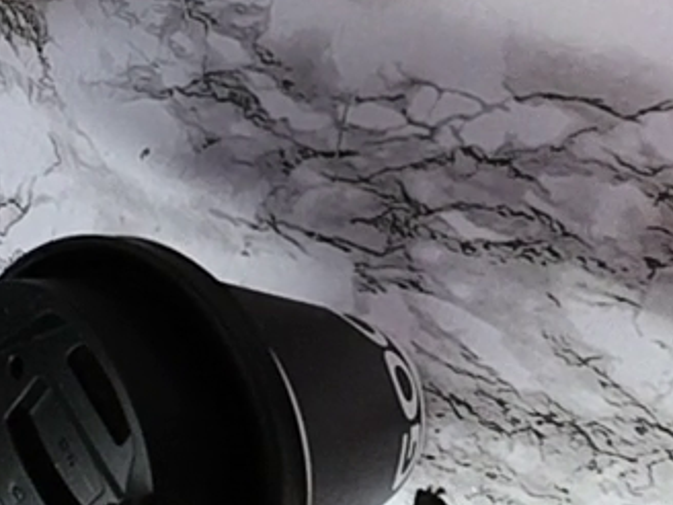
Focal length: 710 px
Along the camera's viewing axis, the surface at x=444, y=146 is 21.2 centimetres out.
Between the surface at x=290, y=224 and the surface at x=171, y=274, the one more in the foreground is the surface at x=171, y=274.
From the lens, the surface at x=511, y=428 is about 19.6 centimetres away.
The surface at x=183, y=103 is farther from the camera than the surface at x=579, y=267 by 6.9 centimetres.
